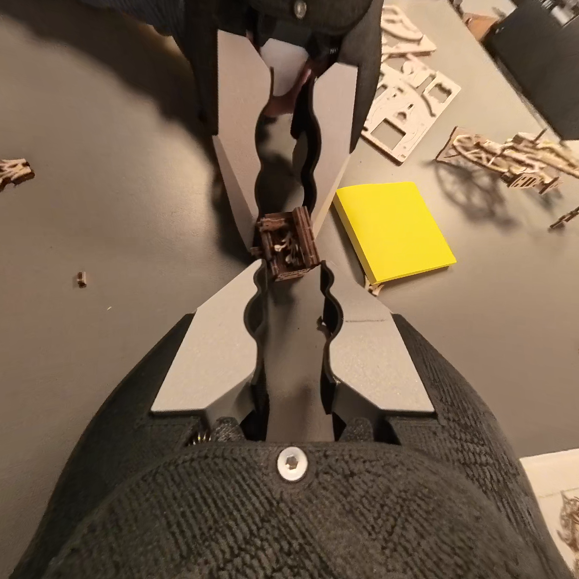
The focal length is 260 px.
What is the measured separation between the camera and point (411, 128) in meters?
0.243

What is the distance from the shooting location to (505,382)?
6.86 inches

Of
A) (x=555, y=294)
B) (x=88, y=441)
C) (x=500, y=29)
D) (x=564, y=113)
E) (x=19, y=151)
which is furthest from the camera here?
(x=500, y=29)

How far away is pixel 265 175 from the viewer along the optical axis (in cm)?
18.9

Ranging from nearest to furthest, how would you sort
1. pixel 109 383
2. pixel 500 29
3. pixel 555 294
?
1. pixel 109 383
2. pixel 555 294
3. pixel 500 29

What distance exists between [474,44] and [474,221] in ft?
1.050

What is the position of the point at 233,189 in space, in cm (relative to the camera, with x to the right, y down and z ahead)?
(-3.0, -5.4, 13.8)

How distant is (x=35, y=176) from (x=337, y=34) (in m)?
0.182

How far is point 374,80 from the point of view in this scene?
0.135 meters

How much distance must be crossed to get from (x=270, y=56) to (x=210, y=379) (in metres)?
0.160

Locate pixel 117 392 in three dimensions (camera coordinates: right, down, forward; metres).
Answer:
(-0.045, 0.027, 0.069)

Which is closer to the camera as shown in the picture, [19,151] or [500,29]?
[19,151]

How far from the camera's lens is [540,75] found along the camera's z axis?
0.374 metres

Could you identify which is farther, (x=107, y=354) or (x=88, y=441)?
(x=107, y=354)

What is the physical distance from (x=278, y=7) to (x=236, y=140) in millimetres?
55

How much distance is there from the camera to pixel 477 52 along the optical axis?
0.339 m

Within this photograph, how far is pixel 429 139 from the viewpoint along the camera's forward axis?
9.85 inches

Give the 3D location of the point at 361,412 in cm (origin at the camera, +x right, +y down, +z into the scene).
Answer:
(1.9, 3.2, 6.6)

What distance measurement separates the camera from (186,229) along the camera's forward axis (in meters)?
0.161

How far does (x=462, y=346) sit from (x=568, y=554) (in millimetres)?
113

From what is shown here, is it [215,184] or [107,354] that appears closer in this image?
[107,354]

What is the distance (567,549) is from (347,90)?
10.67 inches

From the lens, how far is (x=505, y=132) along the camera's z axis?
0.286 meters
